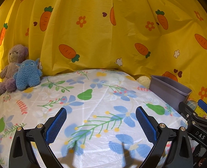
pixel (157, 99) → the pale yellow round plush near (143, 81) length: 24 cm
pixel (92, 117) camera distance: 23 cm
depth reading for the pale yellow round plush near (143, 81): 54 cm
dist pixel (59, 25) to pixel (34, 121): 53 cm
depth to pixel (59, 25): 38 cm
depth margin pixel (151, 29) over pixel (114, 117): 25 cm
